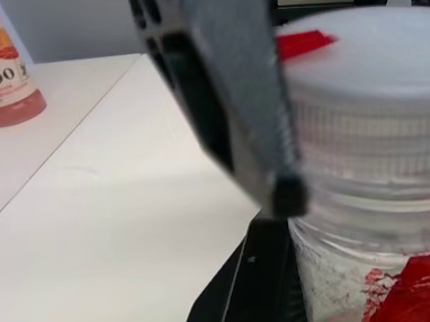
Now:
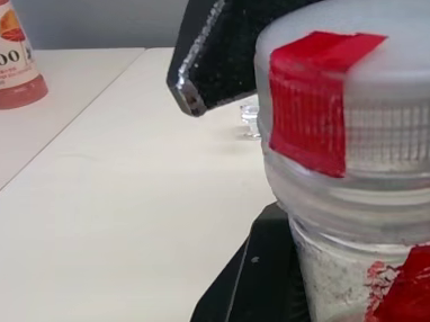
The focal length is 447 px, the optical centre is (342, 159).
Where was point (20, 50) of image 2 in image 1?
[15, 67]
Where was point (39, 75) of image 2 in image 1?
[37, 90]
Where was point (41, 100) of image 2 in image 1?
[40, 115]
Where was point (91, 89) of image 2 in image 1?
[89, 99]
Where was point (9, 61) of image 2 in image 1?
[5, 79]
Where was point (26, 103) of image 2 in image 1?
[25, 118]
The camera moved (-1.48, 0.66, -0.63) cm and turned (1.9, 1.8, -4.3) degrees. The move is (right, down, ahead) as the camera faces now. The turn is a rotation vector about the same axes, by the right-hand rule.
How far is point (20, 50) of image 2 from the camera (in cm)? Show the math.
Match in image 1: (15, 67)
Lens distortion: too large to triangulate
Estimated depth ≈ 47.5 cm
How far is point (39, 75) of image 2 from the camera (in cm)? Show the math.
Match in image 1: (37, 90)
Lens distortion: too large to triangulate
Estimated depth ≈ 50.3 cm
